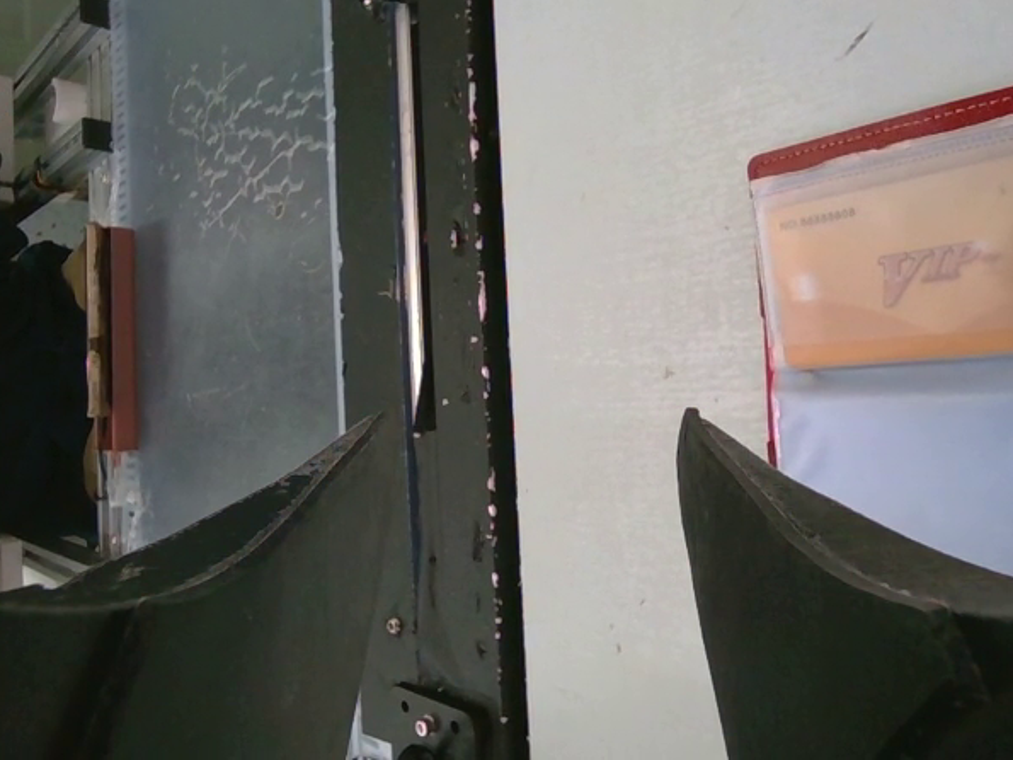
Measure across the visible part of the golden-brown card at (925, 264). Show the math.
Actual span ≈ 5.5 cm
Endpoints: (911, 177), (942, 359)
Apparent span = sqrt((942 - 911)^2 + (359 - 177)^2) = 185 px
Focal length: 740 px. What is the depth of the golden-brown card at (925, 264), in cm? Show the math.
Depth = focal length * actual span / apparent span = 740 * 5.5 / 185 = 22.0 cm
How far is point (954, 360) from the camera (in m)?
0.21
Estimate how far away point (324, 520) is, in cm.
9.9
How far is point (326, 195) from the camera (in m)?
0.45
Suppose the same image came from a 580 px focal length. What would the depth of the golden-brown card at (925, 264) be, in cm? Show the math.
Depth = focal length * actual span / apparent span = 580 * 5.5 / 185 = 17.2 cm
